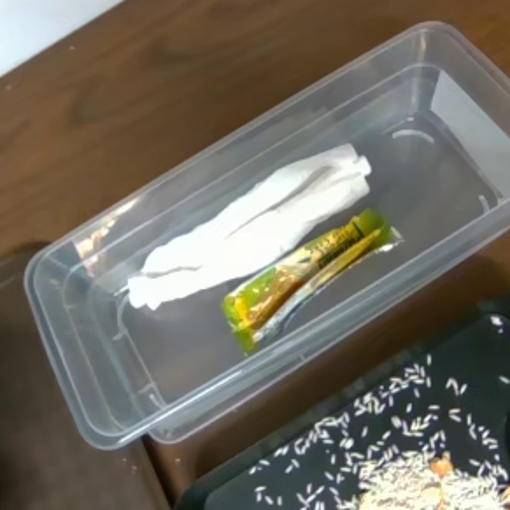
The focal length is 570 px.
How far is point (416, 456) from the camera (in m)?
0.364
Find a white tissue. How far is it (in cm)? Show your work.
Pixel: (312, 188)
Edges: (137, 306), (365, 158)
Size in pixels = √((365 - 137)² + (306 - 158)²) = 272 px
Real size ≈ 19.8 cm
Depth = focal length × real size / size in pixels = 570 × 19.8 / 272 = 41.5 cm
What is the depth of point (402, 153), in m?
0.439
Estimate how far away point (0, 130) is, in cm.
53.4
